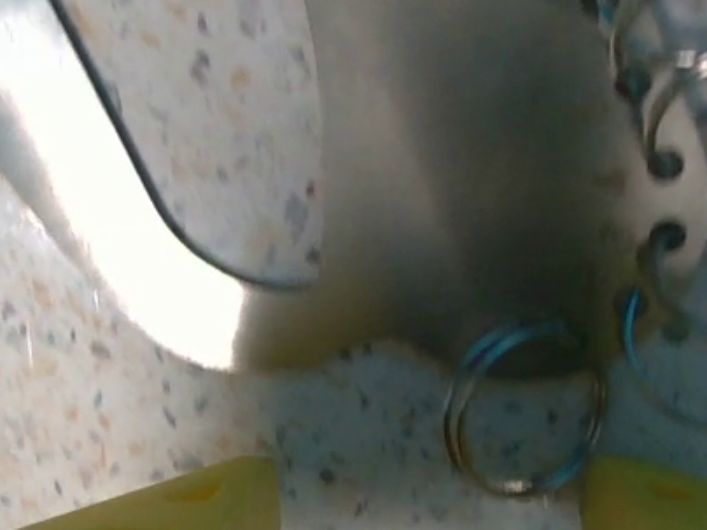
I want to know how far the spot at 343,347 is from the camera. In millimeters, please. No need to be exact. Answer in JSON.
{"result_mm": 93}

what depth is the spot at 499,294 at
In millimeters, please. No need to be exact. Answer in JSON.
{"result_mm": 86}

What depth does the camera see the spot at 160,107 at? In millimeters, please. No need to be exact. Answer in JSON.
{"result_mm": 88}

Need depth of the spot at 165,329 from the camera. In millimeters, please. No need to be exact. Answer in JSON.
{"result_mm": 97}

Estimate how far from the lens the spot at 440,460 is. In millimeters, please. No need to be exact. Answer in JSON.
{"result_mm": 95}

How far away from the viewer does the spot at 70,366 sit? In millimeters, please. No need to be exact. Answer in JSON.
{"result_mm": 101}

How far is the spot at 16,20 from me, looking through this camera? In millimeters, please. No need to be exact. Answer in JSON.
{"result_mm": 88}

Find the real distance, not the image one, between the spot at 440,460 and the spot at 343,347. In millimeters, please. No need to be exact. Answer in JSON.
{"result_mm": 21}

